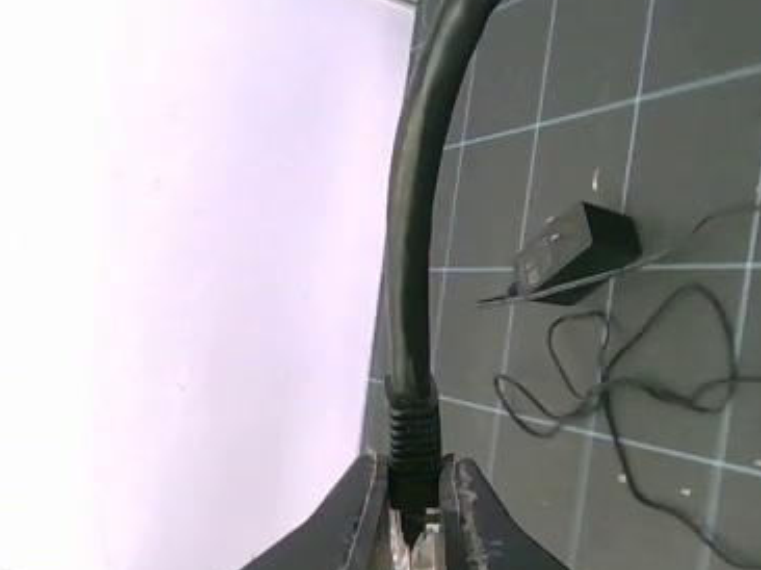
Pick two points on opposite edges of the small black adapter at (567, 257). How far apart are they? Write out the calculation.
Real span: about 8.5 cm
Opposite edges: (515, 294), (626, 217)
Apparent span = sqrt((626 - 515)^2 + (294 - 217)^2) = 135 px
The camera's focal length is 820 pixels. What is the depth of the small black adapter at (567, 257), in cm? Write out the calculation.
Distance = focal length * real span / apparent span = 820 * 8.5 / 135 = 51.6 cm
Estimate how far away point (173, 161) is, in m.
0.737
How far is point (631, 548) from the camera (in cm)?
49.0
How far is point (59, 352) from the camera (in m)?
0.704
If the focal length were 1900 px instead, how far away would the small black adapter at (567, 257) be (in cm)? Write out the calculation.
Distance = focal length * real span / apparent span = 1900 * 8.5 / 135 = 119.6 cm
